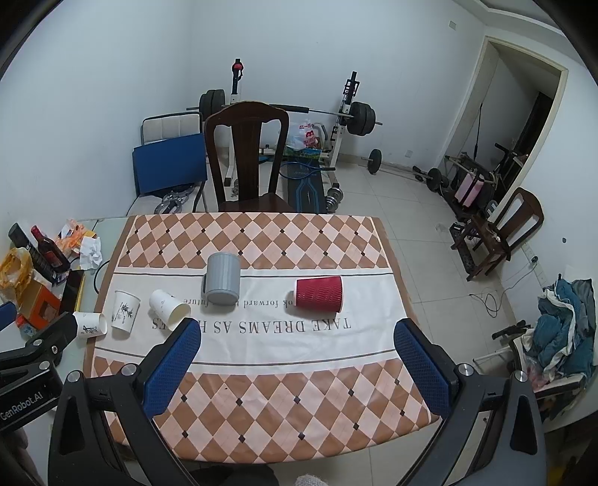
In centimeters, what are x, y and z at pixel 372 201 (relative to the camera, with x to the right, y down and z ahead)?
(72.0, -49.9, 208.8)

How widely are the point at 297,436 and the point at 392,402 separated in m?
0.23

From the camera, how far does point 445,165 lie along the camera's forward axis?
248.6 cm

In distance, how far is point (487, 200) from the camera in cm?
197.4

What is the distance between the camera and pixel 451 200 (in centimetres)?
231.6

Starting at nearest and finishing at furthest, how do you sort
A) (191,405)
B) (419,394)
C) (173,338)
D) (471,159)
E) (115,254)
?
(173,338) → (191,405) → (419,394) → (115,254) → (471,159)

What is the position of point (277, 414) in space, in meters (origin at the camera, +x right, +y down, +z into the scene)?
(-0.039, 0.325, 0.384)

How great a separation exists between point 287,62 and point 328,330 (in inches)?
85.73

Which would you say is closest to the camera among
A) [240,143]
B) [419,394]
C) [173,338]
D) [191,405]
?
[173,338]

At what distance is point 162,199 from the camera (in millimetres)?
1126

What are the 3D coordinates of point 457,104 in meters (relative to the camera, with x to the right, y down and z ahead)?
(1.923, -1.799, 1.815)

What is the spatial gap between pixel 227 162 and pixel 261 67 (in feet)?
3.44

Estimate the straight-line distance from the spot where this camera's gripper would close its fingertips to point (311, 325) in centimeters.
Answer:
41.3

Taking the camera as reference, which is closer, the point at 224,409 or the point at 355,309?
the point at 224,409

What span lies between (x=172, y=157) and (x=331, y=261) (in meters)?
1.09

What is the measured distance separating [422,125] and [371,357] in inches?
107.04

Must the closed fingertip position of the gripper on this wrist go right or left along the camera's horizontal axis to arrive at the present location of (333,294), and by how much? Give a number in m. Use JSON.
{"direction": "right", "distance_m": 0.077}

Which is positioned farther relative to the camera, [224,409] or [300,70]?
[300,70]

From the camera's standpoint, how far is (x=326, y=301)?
1.629 feet

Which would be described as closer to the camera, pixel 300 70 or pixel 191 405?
pixel 191 405

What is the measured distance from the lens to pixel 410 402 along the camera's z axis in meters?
0.41

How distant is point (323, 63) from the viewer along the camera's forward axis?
158.2cm

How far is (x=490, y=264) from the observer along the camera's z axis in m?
1.68

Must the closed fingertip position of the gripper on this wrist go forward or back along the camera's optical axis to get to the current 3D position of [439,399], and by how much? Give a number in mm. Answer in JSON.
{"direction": "back", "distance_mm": 67}

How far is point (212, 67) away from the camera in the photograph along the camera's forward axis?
4.786 ft

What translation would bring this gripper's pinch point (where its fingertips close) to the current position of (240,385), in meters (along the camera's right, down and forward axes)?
(-0.117, 0.236, 0.281)

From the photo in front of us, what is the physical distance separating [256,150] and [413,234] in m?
1.53
